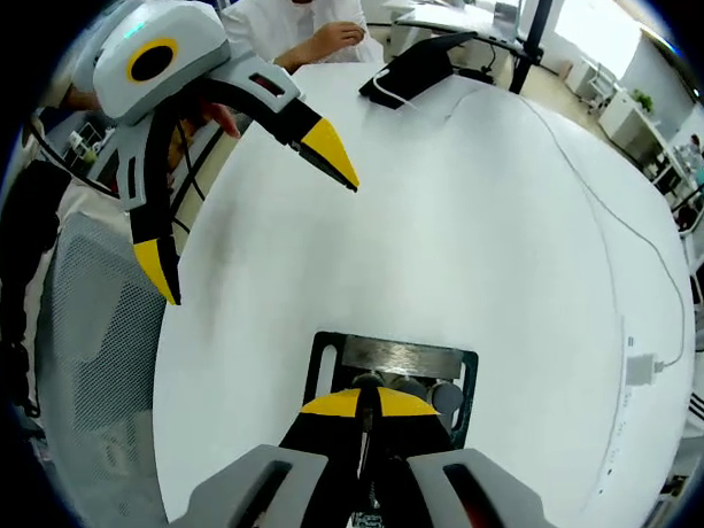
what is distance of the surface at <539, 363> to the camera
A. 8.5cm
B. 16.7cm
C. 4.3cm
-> B
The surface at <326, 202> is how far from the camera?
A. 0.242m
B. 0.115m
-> A
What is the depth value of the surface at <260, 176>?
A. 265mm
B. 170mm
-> A
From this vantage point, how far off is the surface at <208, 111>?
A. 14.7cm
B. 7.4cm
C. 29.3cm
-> A
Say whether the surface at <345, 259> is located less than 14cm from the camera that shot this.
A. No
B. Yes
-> A
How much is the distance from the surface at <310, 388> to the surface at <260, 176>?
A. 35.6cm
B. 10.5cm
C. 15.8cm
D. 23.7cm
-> D
